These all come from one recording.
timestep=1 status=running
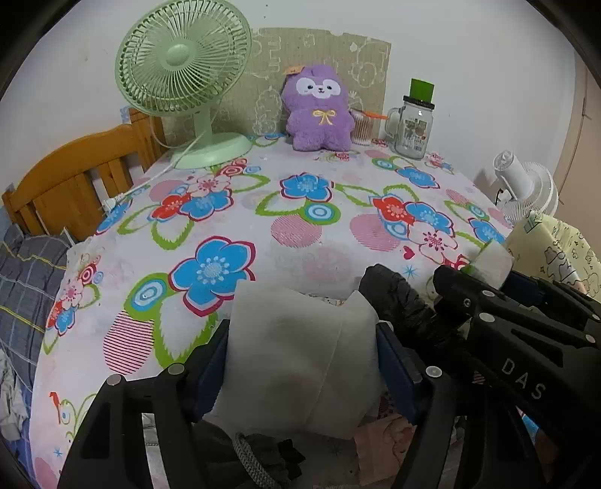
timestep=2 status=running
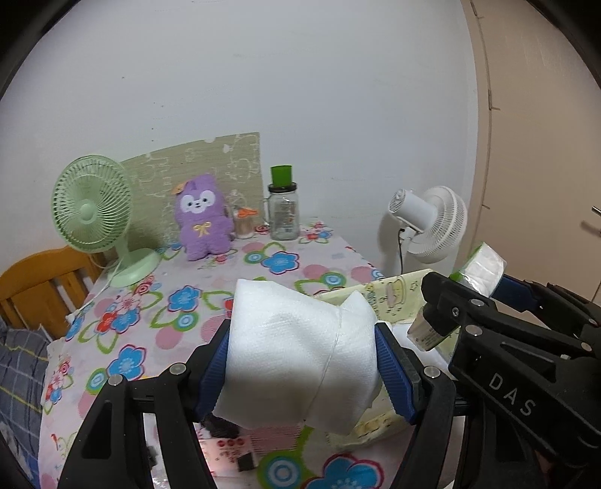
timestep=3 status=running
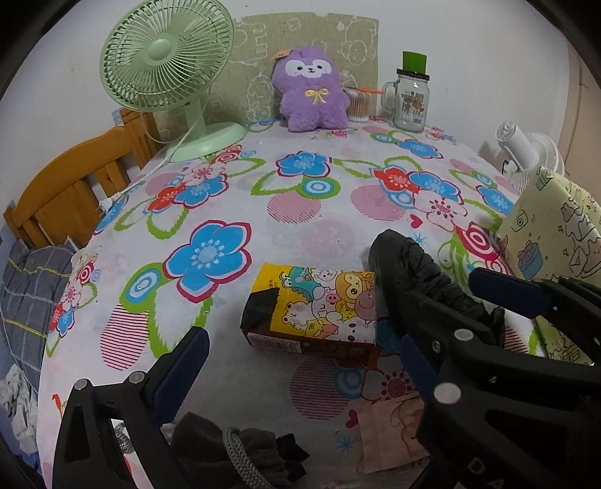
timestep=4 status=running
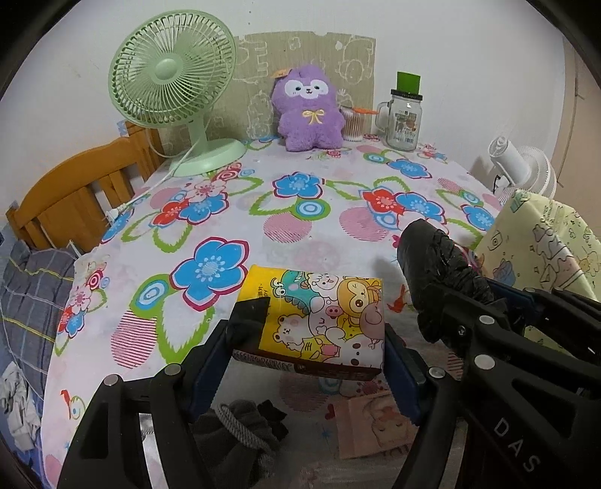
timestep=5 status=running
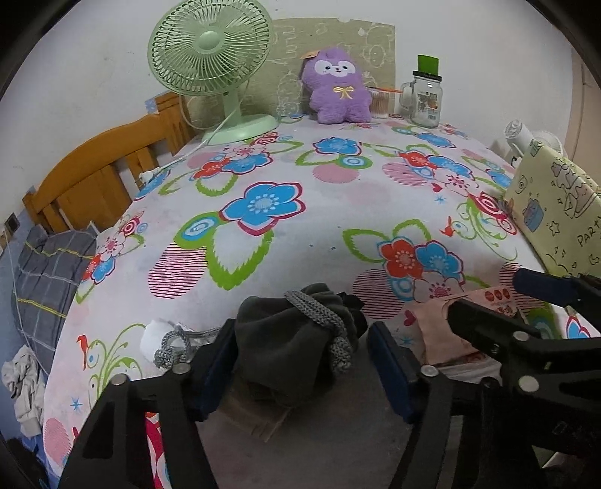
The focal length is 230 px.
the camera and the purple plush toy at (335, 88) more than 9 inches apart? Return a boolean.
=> true
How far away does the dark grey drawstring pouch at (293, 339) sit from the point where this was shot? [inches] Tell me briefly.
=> Depth: 4 inches.
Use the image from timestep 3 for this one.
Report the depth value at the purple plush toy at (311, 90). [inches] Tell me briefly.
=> Depth: 13 inches.
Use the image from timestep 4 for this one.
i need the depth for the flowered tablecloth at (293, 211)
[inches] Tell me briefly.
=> I'd estimate 11 inches.
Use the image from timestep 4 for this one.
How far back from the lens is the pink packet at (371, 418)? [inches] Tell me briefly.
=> 4 inches.
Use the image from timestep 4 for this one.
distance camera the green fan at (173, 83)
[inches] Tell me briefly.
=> It's 9 inches away.
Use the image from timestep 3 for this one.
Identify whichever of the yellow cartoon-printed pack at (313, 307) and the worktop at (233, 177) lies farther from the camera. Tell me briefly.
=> The worktop is more distant.
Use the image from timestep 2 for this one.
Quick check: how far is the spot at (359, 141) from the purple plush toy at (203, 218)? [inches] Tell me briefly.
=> Just about 22 inches.
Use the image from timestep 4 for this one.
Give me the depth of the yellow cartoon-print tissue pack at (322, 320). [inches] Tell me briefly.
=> It's about 4 inches away.
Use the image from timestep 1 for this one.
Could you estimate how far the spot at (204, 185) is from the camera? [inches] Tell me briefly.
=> About 12 inches.
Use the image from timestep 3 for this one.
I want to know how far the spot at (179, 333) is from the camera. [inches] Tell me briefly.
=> The depth is 6 inches.
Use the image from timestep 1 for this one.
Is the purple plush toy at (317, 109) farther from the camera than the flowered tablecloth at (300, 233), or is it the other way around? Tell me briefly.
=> The purple plush toy, I'd say.
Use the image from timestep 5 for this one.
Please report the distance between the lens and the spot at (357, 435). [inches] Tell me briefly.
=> That's 3 inches.
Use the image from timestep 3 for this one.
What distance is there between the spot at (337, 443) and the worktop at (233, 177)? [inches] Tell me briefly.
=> My estimate is 12 inches.
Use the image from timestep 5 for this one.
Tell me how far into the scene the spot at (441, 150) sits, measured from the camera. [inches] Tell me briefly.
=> About 12 inches from the camera.
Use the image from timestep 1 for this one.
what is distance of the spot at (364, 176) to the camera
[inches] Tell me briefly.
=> Depth: 14 inches.
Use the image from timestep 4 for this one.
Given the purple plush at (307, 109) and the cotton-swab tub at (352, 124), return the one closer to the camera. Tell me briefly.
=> It's the purple plush.
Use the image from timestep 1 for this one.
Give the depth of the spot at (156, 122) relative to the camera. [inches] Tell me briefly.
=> I'd say 16 inches.
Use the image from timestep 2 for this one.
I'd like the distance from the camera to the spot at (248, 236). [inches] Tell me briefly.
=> Its depth is about 25 inches.
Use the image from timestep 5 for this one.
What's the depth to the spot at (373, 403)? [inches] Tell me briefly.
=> It's roughly 4 inches from the lens.
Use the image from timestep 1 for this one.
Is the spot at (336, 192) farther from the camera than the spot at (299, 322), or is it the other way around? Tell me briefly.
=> That's the spot at (336, 192).
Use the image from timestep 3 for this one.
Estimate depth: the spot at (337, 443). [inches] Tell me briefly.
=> Roughly 4 inches from the viewpoint.
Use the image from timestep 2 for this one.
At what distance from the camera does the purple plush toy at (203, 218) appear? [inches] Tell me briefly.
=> Roughly 20 inches.
